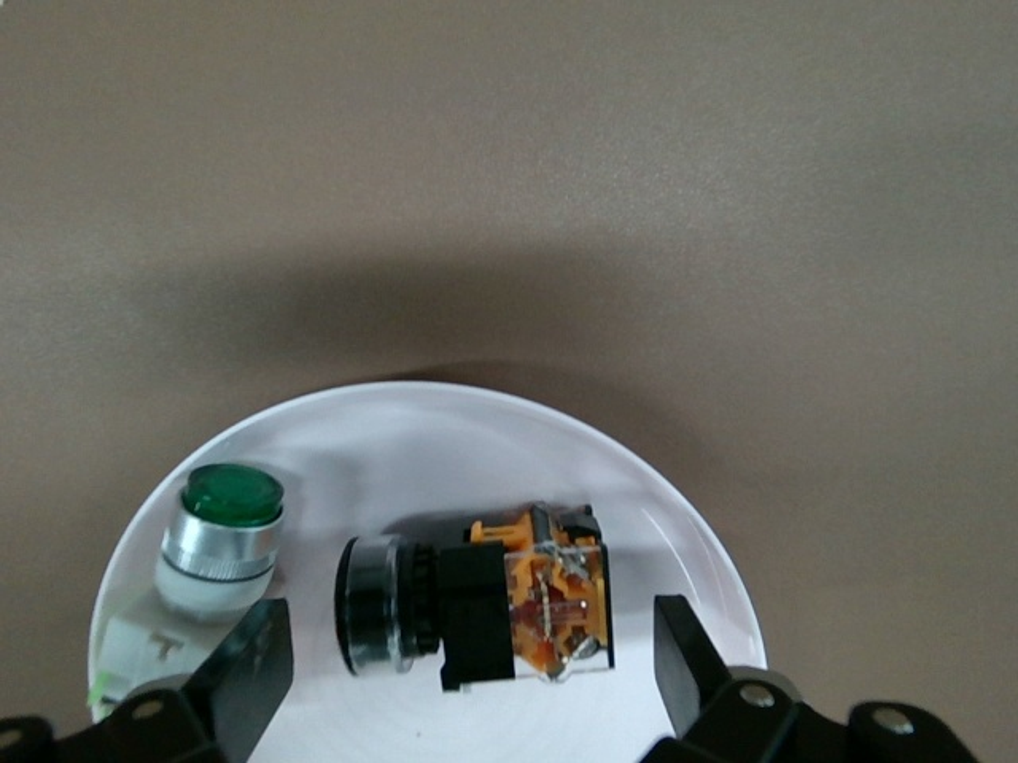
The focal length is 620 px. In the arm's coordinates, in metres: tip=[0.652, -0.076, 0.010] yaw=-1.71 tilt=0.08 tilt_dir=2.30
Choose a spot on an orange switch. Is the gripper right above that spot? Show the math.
Orange switch: pixel (479, 593)
Spot straight below the gripper: (472, 607)
Error right in the image ≈ 0.003 m
Error up in the image ≈ 0.010 m
Image right, in the arm's axes = (cos(yaw), sin(yaw)) = (cos(-1.71), sin(-1.71)) = (-0.139, -0.990)
Image up, in the arm's axes = (-sin(yaw), cos(yaw)) = (0.990, -0.139)
Move = error right × image right + error up × image up = 0.003 × (-0.139, -0.990) + 0.010 × (0.990, -0.139) = (0.009, -0.004) m
New position = tip + move = (0.652, -0.076) + (0.009, -0.004) = (0.661, -0.080) m
Distance to move = √(0.009² + (-0.004)²) = 0.010 m
Lined up (within 0.02 m)? 0.010 < 0.02, so yes
